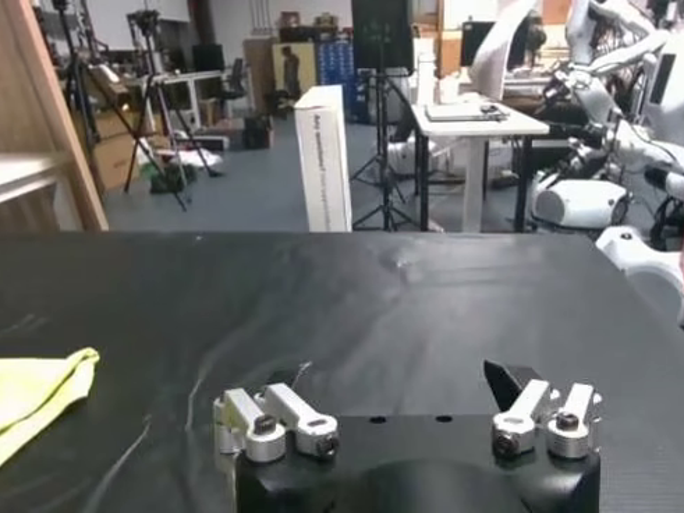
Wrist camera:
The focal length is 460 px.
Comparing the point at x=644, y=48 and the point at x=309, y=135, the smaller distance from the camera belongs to the point at x=309, y=135.
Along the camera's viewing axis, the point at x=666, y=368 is 0.34 m out.
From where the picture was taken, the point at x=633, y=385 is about 0.32 m away.
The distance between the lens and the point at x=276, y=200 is 3.45 m.
